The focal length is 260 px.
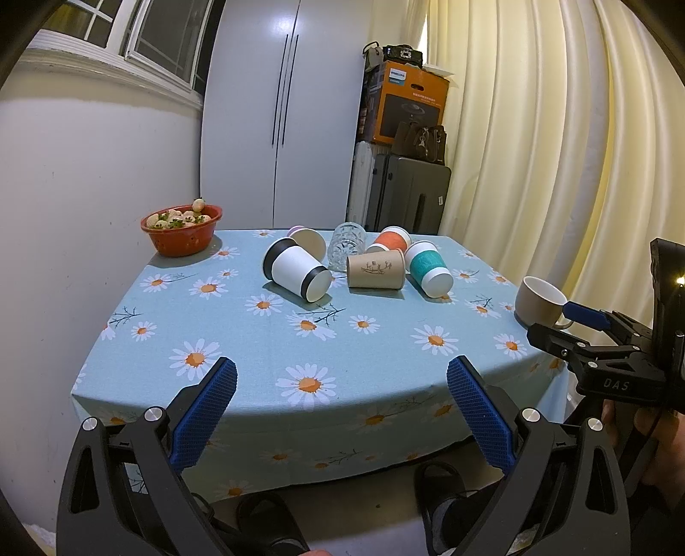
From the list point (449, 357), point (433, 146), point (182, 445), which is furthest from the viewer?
point (433, 146)

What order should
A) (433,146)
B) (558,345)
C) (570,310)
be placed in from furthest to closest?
1. (433,146)
2. (570,310)
3. (558,345)

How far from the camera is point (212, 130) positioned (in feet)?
4.233

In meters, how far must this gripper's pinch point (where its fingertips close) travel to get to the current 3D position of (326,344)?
0.190

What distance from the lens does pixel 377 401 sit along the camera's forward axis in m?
0.255

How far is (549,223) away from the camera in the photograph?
2.522ft

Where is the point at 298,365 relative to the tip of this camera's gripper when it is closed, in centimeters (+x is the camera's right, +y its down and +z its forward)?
(-5.0, 5.2, 15.1)

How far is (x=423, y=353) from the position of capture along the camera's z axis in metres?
0.318

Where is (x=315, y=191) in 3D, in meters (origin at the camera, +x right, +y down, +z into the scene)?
(-0.190, -0.635, 1.690)

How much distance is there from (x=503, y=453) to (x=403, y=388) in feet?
0.711

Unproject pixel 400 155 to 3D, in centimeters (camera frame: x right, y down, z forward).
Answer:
(30.4, -70.8, 128.4)

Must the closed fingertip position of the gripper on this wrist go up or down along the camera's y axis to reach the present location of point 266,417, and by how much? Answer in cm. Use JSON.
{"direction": "down", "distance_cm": 9.1}

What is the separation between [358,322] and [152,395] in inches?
10.90

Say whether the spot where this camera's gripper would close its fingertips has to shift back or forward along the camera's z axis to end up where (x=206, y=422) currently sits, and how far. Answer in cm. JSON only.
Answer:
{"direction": "back", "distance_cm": 5.2}

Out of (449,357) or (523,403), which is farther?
(523,403)

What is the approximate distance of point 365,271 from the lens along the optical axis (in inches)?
16.28

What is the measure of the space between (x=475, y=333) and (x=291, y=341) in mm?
271

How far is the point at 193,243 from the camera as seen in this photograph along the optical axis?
17.93 inches

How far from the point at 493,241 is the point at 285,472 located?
4.105 feet

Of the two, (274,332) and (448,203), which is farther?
(448,203)

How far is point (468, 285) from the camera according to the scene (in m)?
0.505

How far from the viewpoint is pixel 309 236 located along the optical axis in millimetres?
457

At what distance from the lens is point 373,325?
1.187ft

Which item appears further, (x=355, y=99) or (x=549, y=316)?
(x=355, y=99)

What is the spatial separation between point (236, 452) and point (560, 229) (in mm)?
1106

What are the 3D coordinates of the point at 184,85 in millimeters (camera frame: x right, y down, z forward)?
(-815, -1030, 867)

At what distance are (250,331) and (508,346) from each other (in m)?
0.373
